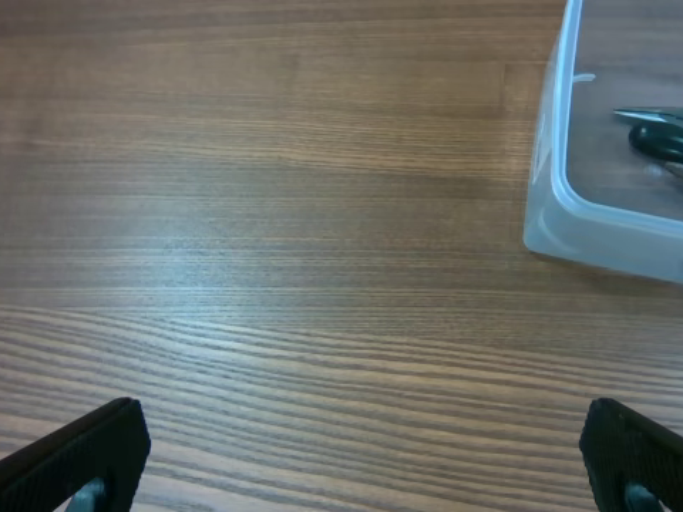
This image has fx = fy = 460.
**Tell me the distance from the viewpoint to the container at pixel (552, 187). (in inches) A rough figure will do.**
Roughly 9 inches from the viewpoint.

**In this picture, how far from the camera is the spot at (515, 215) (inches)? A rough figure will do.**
Estimated at 12 inches.

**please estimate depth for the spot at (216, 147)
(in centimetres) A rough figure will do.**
Around 36 centimetres.

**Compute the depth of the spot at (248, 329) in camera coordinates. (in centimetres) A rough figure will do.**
31 centimetres from the camera.

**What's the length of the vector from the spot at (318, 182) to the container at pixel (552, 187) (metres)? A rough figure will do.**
My estimate is 0.17 metres.

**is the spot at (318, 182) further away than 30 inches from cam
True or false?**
False.

